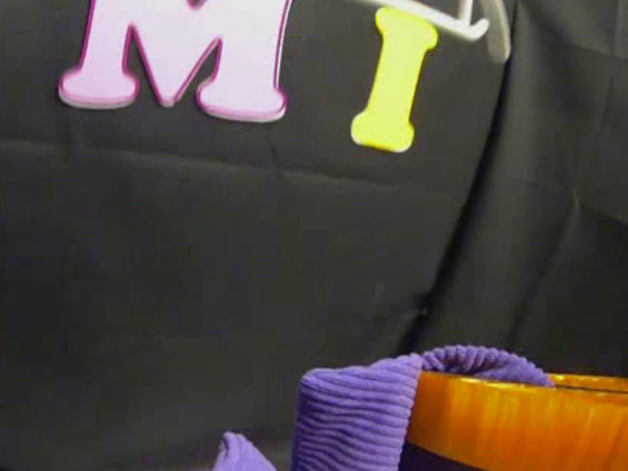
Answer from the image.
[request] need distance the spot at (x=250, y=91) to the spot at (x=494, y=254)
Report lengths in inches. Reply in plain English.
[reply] A straight line from the spot at (x=250, y=91) to the spot at (x=494, y=254) would be 25.6 inches long.
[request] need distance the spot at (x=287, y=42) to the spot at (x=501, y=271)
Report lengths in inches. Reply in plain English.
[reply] A straight line from the spot at (x=287, y=42) to the spot at (x=501, y=271) would be 27.3 inches long.
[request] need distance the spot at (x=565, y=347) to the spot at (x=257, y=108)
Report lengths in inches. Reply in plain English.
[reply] A straight line from the spot at (x=565, y=347) to the spot at (x=257, y=108) would be 31.5 inches long.
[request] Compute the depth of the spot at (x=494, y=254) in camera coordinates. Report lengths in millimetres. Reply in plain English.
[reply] Looking through the camera, the spot at (x=494, y=254) is about 1002 millimetres away.
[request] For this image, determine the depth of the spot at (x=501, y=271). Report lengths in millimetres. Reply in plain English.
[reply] The spot at (x=501, y=271) sits 1014 millimetres from the camera.
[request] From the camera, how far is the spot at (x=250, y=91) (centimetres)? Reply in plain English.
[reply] The estimated depth of the spot at (x=250, y=91) from the camera is 63.4 centimetres.
